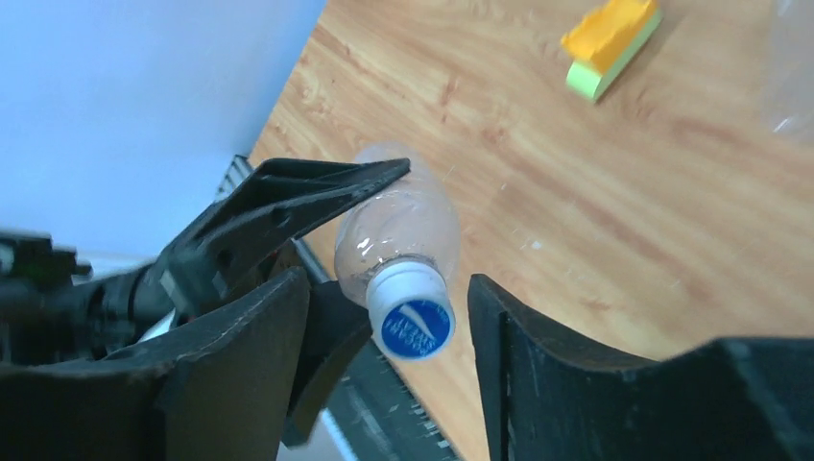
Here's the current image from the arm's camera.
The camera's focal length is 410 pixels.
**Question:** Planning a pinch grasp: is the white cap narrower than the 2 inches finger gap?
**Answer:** yes

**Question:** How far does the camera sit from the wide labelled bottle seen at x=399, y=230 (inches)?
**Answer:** I'd say 6.9 inches.

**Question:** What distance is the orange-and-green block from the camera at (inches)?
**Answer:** 12.6 inches or so.

